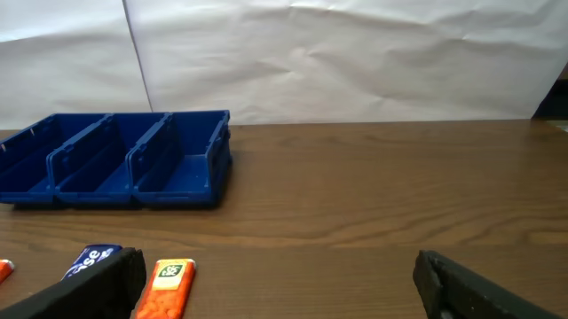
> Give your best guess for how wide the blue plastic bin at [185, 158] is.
5in.
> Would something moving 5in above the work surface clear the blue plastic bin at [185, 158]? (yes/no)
Yes.
